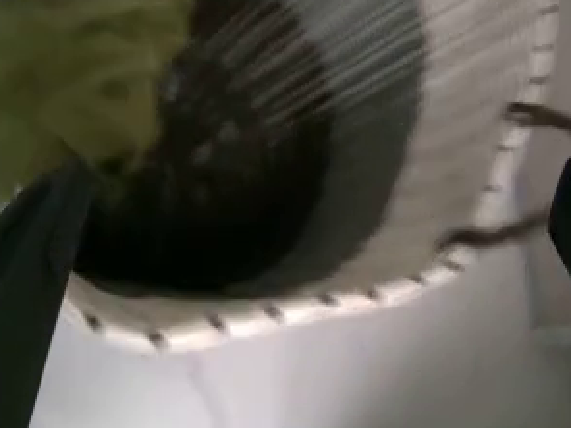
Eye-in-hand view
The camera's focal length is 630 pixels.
Give the depth of the spot at pixel (369, 201) relative to the camera.
0.603 meters
Which is nearer to the camera, would you say: the spot at pixel (525, 257) or the spot at pixel (190, 155)?
the spot at pixel (190, 155)
Quick one: how much further out is the spot at pixel (382, 411) than the spot at pixel (151, 189)?
0.151 meters
How far off is the spot at pixel (473, 295) from the spot at pixel (190, 155)?
0.539 meters
Give the 3D distance separating the spot at pixel (525, 257) and the spot at pixel (369, 201).
0.622 meters
i need the depth for the spot at pixel (473, 295)
1.042 meters
